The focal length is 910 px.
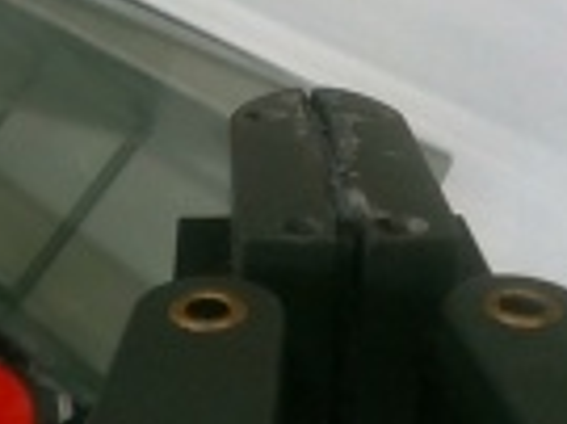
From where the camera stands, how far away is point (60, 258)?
0.805 feet

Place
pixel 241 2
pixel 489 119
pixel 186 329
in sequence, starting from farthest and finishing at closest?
pixel 241 2 > pixel 489 119 > pixel 186 329

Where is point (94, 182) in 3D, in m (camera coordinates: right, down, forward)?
(-0.053, -0.008, 0.252)

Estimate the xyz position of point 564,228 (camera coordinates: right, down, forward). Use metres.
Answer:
(0.062, 0.004, 0.206)

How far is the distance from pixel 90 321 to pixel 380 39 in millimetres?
106

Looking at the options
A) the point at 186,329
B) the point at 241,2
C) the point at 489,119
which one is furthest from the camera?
the point at 241,2

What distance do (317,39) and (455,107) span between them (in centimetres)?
4.5

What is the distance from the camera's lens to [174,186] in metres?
0.243

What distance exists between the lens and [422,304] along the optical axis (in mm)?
87

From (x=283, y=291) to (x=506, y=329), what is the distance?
0.022 meters

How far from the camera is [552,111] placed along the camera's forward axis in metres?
0.218

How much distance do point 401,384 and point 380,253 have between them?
1.3cm

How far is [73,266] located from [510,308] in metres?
0.179

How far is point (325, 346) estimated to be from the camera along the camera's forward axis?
3.47 inches

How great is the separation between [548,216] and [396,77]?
5.4 centimetres

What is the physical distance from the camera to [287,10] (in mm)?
256

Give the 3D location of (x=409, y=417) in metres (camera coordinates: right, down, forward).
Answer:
(0.012, 0.020, 0.089)

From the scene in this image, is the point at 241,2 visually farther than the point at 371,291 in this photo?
Yes

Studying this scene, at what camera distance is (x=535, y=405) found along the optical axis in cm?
6.7

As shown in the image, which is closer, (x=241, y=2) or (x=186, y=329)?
(x=186, y=329)

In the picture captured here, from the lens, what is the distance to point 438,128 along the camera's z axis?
0.226m

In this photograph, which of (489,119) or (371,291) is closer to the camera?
(371,291)

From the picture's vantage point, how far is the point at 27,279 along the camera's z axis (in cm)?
24.6
